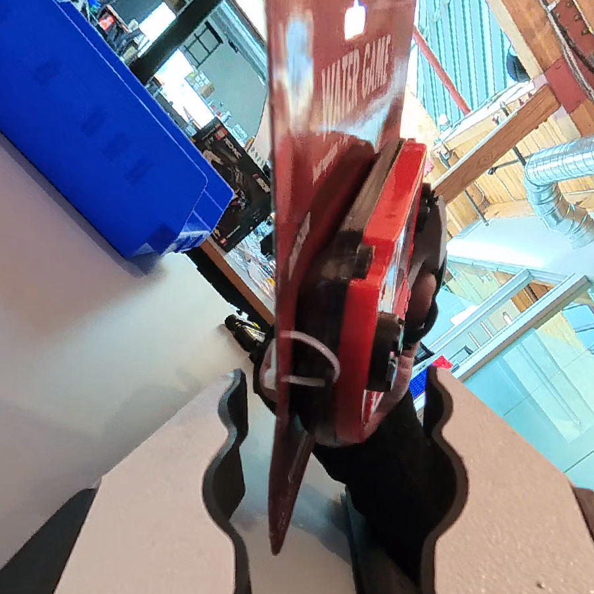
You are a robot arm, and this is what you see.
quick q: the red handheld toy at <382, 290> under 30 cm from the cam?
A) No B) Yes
B) Yes
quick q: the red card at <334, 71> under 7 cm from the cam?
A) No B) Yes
A) No
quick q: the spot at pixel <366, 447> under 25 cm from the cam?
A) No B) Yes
A) No
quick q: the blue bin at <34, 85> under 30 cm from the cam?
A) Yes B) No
B) No
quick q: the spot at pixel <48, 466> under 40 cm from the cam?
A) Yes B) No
A) Yes
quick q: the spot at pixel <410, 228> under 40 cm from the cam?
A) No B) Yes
B) Yes
